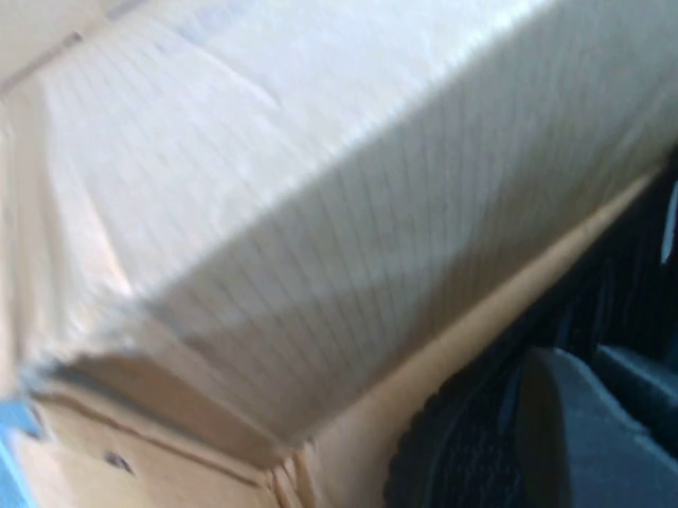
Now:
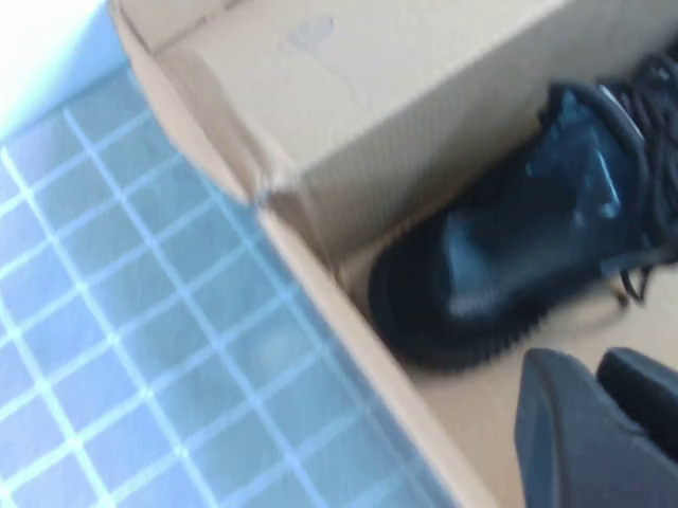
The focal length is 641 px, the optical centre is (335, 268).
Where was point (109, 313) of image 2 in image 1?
out of view
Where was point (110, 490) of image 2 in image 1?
out of view
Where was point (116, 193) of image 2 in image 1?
out of view
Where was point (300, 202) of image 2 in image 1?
[161, 367]
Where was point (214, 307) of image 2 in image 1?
out of view
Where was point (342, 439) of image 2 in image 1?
out of view
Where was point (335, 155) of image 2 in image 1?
[234, 251]
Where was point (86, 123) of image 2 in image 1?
out of view
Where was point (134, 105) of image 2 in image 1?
out of view
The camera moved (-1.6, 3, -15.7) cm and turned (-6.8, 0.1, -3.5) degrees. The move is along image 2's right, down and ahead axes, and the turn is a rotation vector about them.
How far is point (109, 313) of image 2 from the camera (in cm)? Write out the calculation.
Same point in image 1: out of view, so can't triangulate
Depth by eye ≈ 39.0 cm
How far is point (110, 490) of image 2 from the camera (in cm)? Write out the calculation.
Same point in image 1: out of view, so can't triangulate
Depth by eye ≈ 36.0 cm
